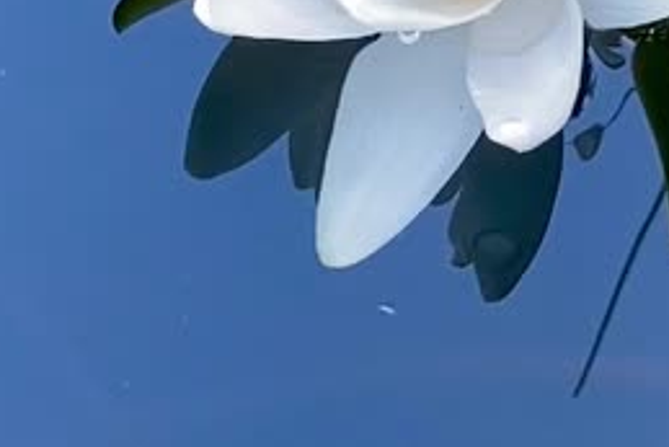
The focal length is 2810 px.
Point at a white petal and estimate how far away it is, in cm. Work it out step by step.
Location: (393, 143)
Opposite edges: (337, 264), (445, 32)
Apparent size = sqrt((445 - 337)^2 + (264 - 32)^2) = 256 px
Physical size: about 4.7 cm
Distance = focal length * physical size / apparent size = 2810 * 4.7 / 256 = 51.6 cm
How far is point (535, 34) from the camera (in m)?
0.506
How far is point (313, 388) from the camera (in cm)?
54.5
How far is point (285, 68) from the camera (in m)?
0.551
